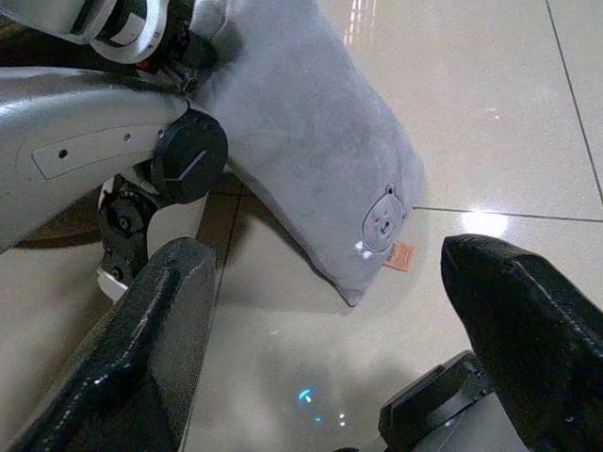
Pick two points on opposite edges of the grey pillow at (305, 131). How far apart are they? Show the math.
Actual size ≈ 18.5 cm
Edges: (239, 177), (371, 87)
Size in the image = √((371 - 239)² + (177 - 87)²) = 160 px
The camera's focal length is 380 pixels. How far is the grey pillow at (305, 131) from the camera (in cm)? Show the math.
Distance from the camera = focal length × actual size / size in the image = 380 × 18.5 / 160 = 43.9 cm
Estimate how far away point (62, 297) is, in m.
0.526
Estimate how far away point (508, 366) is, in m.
0.075
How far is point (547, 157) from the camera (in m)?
0.579
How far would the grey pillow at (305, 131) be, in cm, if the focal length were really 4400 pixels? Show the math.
Distance from the camera = focal length × actual size / size in the image = 4400 × 18.5 / 160 = 508.8 cm
